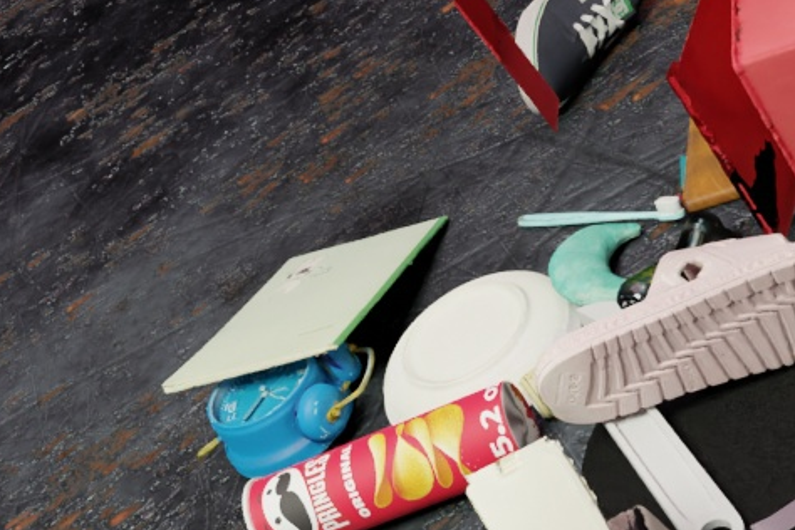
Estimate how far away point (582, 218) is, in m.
1.292
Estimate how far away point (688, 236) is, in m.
1.109
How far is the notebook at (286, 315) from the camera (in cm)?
135.6
